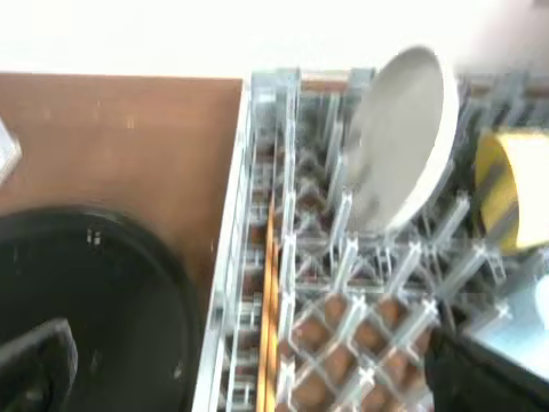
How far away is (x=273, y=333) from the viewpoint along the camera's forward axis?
1.111ft

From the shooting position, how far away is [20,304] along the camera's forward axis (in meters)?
0.366

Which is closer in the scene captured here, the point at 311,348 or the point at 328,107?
the point at 311,348

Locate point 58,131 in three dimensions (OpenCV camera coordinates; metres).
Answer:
(-0.336, -0.117, 0.553)

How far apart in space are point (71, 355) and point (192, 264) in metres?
0.320

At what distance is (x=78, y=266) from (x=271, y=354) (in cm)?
23.5

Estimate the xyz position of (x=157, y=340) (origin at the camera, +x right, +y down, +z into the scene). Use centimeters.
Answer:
(-11.3, 12.9, 34.9)

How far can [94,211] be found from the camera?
1.406ft

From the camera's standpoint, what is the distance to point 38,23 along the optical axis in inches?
23.17

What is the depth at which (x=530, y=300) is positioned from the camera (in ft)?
0.944

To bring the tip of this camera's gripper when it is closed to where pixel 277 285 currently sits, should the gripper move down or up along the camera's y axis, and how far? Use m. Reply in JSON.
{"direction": "down", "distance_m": 0.046}

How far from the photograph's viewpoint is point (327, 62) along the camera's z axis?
2.076 ft

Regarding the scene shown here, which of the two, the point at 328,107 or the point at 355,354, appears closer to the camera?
the point at 355,354

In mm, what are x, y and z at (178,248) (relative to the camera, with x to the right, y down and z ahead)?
(-110, 50, 422)

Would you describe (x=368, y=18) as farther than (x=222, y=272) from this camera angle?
Yes

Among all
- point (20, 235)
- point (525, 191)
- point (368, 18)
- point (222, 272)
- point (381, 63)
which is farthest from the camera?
point (381, 63)

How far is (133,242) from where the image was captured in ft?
1.370

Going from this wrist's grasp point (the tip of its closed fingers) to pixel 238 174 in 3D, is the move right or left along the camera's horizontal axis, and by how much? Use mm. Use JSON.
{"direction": "left", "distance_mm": 28}

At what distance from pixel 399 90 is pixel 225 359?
314 mm

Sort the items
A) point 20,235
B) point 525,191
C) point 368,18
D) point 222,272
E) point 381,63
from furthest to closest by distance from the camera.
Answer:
point 381,63 → point 368,18 → point 20,235 → point 525,191 → point 222,272

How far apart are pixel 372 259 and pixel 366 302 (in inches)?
1.92

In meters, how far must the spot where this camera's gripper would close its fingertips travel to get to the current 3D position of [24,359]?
0.050

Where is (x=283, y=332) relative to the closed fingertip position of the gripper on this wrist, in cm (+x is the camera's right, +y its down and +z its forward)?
(1.4, 7.7, 23.4)

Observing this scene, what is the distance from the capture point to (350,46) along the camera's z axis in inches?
24.07

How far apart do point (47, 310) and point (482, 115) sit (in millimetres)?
588

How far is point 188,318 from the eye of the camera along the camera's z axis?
0.364 m

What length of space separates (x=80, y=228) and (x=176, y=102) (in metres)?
0.276
